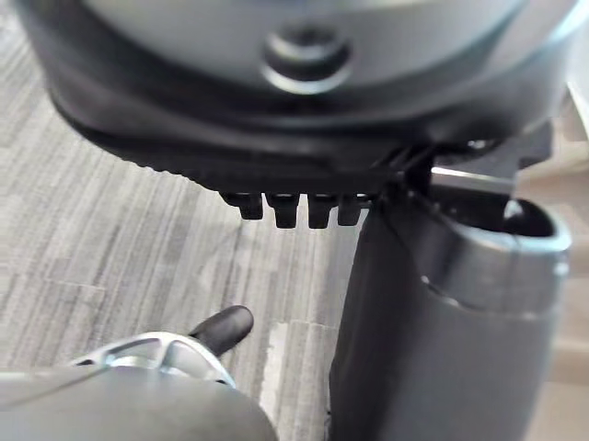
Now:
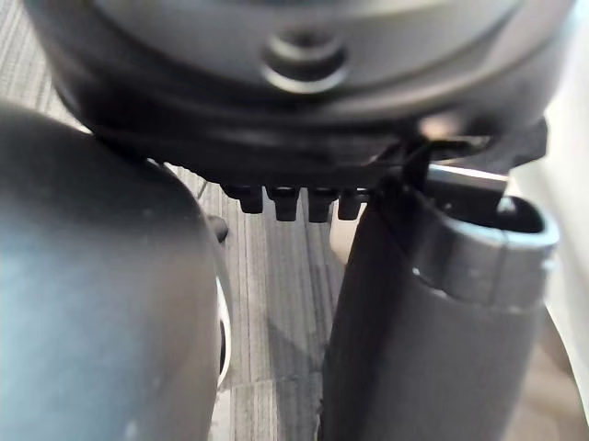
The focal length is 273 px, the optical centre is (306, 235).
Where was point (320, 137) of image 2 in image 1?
on the gripper
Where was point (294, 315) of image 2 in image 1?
[339, 276]
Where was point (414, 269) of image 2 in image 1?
moved
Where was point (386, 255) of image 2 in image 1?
on the gripper
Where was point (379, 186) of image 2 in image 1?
on the gripper
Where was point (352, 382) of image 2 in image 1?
on the gripper
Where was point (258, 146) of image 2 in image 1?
on the gripper
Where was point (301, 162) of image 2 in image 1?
on the gripper
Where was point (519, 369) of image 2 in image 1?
on the gripper
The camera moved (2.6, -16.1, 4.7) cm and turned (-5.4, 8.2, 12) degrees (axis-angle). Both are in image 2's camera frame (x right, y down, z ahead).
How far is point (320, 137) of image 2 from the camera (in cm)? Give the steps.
In image 1: it moves with the camera, so can't triangulate
Estimated depth: about 5.4 cm
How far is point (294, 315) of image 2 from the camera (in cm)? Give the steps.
In image 1: (339, 276)
Lens distortion: small
With the camera's turn undone = (339, 276) rotated by (5.4, -8.2, -12) degrees = (305, 246)
Shift in y = 246 - 315 = -69 px
Pixels from centre = 246 - 235 = 11 px
Depth = (focal length * move down - pixels from centre * move ahead) / shift = (273 * (-16.1) - 11 * 4.7) / (-69) = (-4395.3 - 51.7) / (-69) = -4447 / (-69) = 64.4 cm
